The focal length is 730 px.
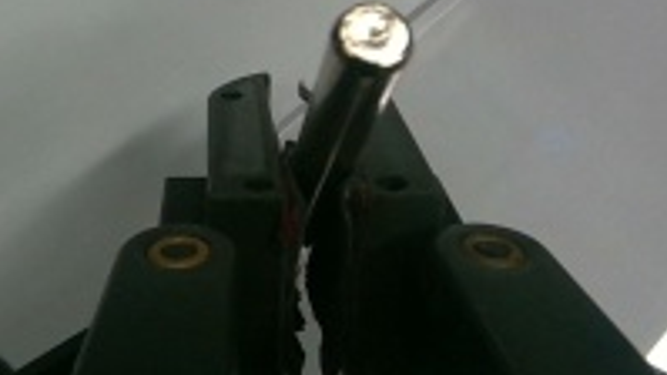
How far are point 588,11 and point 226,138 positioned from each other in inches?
3.57

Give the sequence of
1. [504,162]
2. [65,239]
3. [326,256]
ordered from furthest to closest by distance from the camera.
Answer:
[504,162]
[65,239]
[326,256]

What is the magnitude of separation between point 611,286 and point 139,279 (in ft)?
0.29

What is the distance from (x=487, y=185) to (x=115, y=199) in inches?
2.47

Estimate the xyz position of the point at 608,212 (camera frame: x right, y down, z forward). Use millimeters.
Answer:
(46, 4, 133)

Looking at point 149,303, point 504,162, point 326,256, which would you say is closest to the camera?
point 149,303

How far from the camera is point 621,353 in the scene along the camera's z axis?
0.06 m

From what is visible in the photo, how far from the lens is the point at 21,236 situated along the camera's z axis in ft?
0.36

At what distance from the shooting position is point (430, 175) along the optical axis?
3.32 inches

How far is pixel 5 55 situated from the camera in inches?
4.67

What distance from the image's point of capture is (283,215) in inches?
3.11

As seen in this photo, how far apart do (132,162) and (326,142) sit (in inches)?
1.98

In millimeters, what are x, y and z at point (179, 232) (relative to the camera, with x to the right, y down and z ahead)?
(-16, 5, 74)

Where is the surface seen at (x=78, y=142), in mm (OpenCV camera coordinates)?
(-42, -7, 116)

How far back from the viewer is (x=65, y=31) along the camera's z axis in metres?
0.12

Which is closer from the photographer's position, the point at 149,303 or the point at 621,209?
the point at 149,303

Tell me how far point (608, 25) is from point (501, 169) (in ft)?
0.13

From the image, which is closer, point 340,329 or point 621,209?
point 340,329

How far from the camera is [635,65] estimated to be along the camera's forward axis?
0.474 ft

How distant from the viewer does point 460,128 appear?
0.13m

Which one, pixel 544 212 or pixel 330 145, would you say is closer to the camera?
pixel 330 145

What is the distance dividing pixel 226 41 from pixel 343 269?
0.06m

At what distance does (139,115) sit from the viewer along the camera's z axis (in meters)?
0.12
